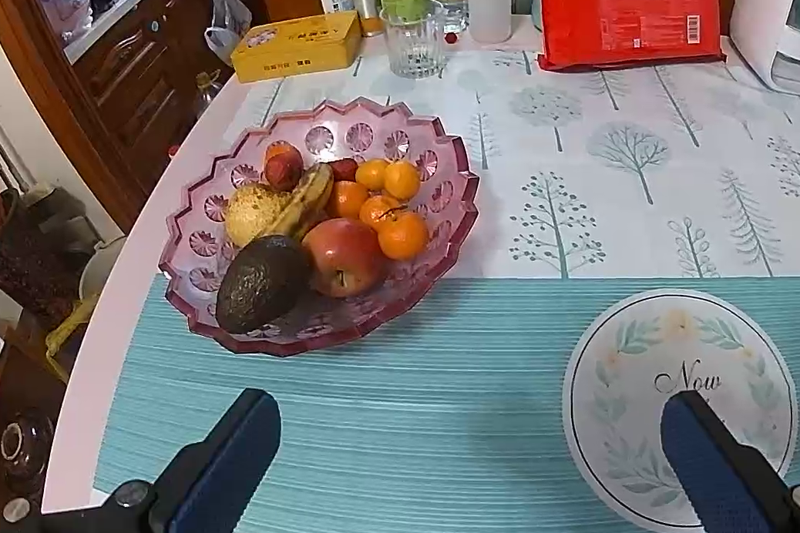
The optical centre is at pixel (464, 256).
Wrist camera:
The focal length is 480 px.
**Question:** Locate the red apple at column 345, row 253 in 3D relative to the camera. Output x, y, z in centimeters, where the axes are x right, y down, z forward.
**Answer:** (-9.1, -0.8, 35.2)

